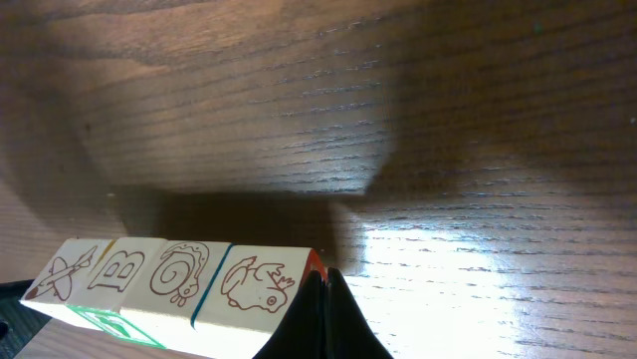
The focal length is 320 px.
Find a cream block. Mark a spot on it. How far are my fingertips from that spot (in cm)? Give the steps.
Where the fingertips would meet: at (315, 297), depth ~ 9.5 cm
Cream block: at (264, 272), depth ~ 10.0 cm
Forward = object depth - fingertip depth = 10.0 - 9.5 = 0.5 cm
Right of the fingertips ~ -1.6 cm
Down from the fingertips ~ -0.6 cm
Distance = sqrt(forward**2 + right**2 + down**2) = sqrt(0.5**2 + (-1.6)**2 + (-0.6)**2) = 1.8 cm
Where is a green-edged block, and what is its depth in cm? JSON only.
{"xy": [109, 320], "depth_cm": 11.7}
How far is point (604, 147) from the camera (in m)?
0.082
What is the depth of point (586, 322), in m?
0.096
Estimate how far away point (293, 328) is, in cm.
6.3
